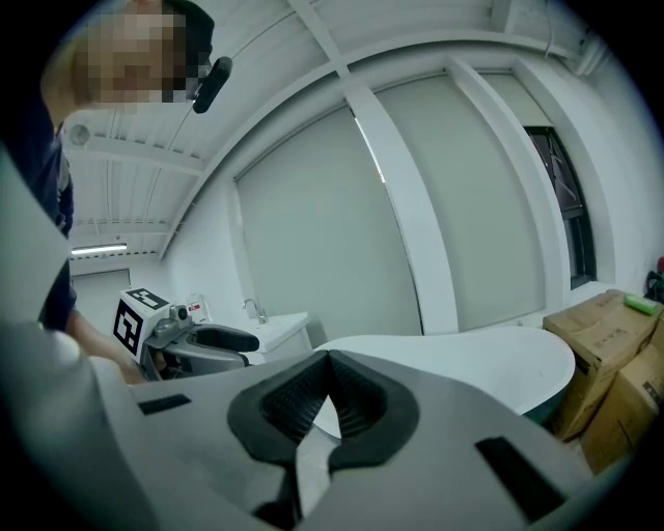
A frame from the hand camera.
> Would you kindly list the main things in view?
A person, a gripper with black jaws, another device with black-and-white markers, a sink with a faucet, a white rounded surface, pale window coverings and brown boxes are in view.
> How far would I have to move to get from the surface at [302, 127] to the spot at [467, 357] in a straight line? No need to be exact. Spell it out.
Two hundred fifteen centimetres.
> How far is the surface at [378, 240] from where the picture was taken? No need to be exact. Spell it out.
One hundred four centimetres.
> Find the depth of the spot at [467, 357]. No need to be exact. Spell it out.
Sixty-five centimetres.
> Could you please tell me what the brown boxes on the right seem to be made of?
Cardboard
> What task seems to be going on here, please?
Handling a white object with grippers
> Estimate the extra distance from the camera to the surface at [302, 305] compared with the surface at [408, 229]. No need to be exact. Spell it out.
Fifty centimetres.
